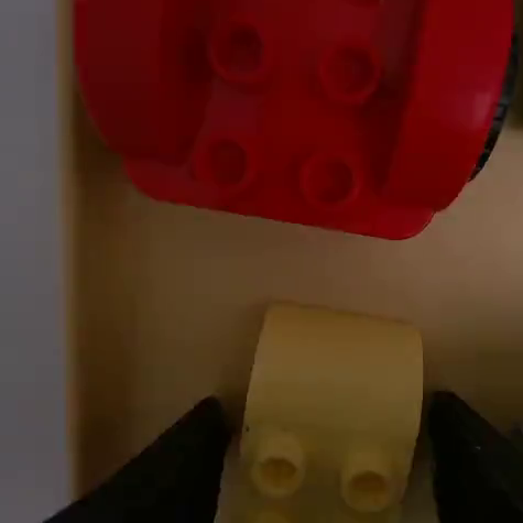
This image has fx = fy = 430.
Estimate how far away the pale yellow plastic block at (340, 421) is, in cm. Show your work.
Real size ≈ 3.2 cm
Edge pixels: (246, 410), (417, 431)
Size in the image = √((417 − 246)² + (431 − 410)²) = 172 px
Depth = focal length × real size / size in the image = 430 × 3.2 / 172 = 8.0 cm
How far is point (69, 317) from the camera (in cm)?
8.6
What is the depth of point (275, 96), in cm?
6.2
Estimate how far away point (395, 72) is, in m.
0.059
